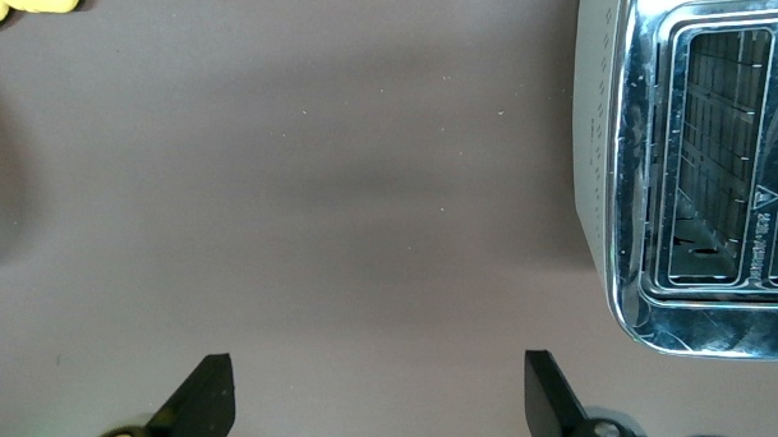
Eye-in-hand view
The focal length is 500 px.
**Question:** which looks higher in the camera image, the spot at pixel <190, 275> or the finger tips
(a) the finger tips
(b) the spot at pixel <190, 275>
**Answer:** (b)

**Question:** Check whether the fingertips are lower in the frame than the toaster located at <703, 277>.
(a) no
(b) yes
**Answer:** (b)

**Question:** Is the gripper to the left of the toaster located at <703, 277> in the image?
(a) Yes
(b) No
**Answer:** (a)

